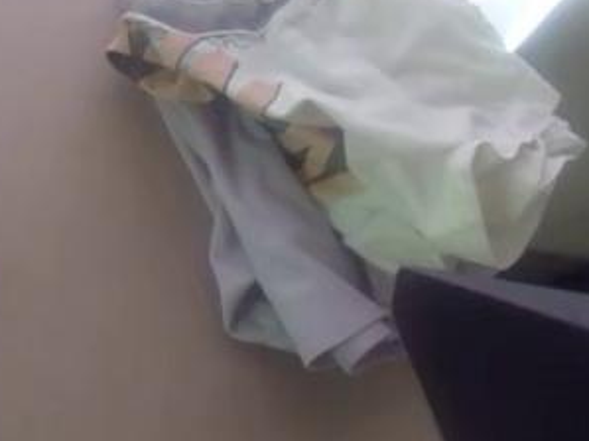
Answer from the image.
measured distance pixel (582,235) to pixel (288,365) (mm) = 1297
pixel (333,65) or pixel (562,416) farther away = pixel (333,65)
Euclidean pixel (343,219)–pixel (509,402) (mm) = 293
pixel (584,91)-pixel (509,402) closer to camera = pixel (509,402)
pixel (288,365) distance from lens (mm) = 384
pixel (582,235) depth (mm) = 1490
sensor-to-pixel (343,219) distance (mm) = 373
point-to-point distance pixel (333,65)–pixel (562,416) (mm) = 327
